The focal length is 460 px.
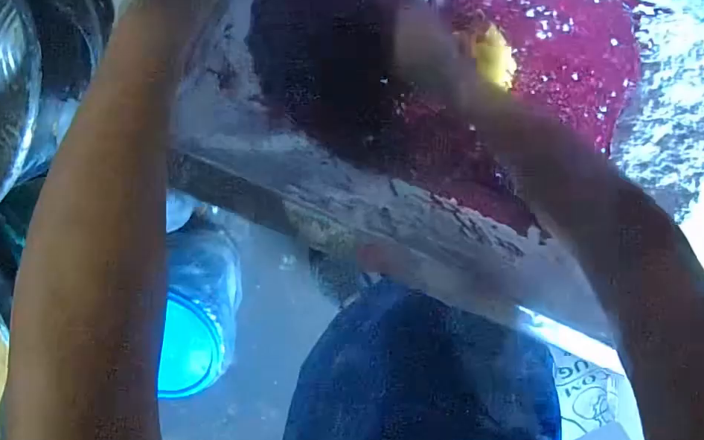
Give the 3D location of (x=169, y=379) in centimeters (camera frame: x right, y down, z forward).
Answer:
(-40.1, 34.7, 90.7)

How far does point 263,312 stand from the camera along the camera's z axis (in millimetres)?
1226

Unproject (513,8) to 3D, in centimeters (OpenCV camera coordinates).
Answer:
(20.7, -27.2, 51.6)

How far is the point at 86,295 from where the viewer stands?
0.582 ft

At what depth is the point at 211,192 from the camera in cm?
31.1

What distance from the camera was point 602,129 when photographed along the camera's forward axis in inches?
21.98

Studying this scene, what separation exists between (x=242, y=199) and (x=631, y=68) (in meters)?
0.555

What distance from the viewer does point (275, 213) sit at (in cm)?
31.6

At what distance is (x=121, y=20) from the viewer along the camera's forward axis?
8.83 inches

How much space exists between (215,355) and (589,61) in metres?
0.887

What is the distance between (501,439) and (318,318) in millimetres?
840

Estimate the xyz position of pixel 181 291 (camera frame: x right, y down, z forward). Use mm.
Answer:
(-359, 147, 911)

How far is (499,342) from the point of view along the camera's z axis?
0.577 metres

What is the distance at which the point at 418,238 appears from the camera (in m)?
0.363

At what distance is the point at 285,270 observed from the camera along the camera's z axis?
1191 mm
